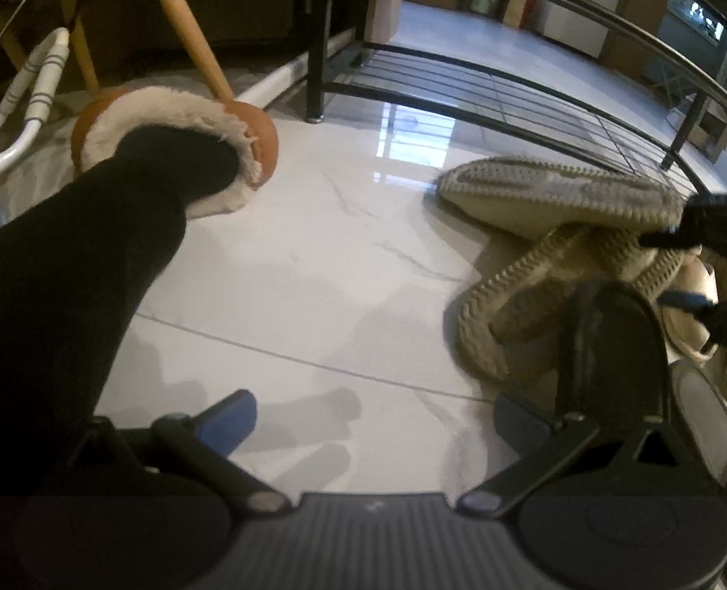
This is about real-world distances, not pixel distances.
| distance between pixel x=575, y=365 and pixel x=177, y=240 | 28 centimetres. |
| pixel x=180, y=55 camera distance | 60 centimetres. |
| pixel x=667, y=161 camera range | 61 centimetres. |
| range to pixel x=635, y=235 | 24 centimetres. |
